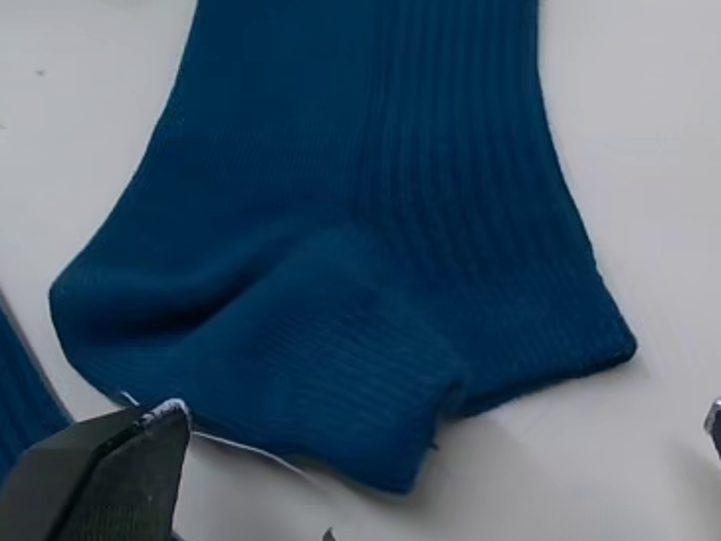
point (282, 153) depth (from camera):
15.1 centimeters.
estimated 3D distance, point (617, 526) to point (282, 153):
8.9 centimeters.
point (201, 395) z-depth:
11.9 centimeters.
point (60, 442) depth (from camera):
7.8 centimeters.
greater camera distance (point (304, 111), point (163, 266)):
Point (304, 111).
